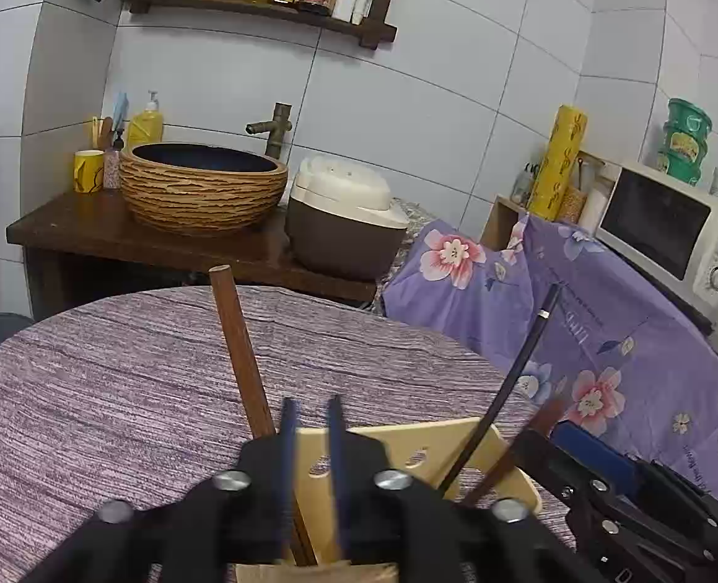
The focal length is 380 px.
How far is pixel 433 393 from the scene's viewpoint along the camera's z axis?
0.471m

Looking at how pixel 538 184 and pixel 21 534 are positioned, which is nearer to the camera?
pixel 21 534

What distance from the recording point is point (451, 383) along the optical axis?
0.502m

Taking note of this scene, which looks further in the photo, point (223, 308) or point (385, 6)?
point (385, 6)

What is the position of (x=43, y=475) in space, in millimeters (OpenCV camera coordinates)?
(-252, 149, 200)

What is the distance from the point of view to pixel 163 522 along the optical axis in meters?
0.060

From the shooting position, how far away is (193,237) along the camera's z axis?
686 mm

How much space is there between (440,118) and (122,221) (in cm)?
91.9

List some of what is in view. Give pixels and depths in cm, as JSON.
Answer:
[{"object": "cream utensil basket", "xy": [435, 440], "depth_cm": 20.4}]

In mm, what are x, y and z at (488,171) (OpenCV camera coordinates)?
(434, -395, 1164)

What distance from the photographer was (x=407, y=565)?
0.053 meters

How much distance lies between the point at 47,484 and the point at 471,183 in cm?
126.2

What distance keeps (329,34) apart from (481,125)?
539 mm

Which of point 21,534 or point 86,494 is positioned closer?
point 21,534

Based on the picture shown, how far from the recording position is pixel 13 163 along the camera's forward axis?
51.1 centimetres

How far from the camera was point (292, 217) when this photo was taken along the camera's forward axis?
2.226 ft

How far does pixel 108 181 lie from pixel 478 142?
3.590ft

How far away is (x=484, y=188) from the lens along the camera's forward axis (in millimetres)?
1192
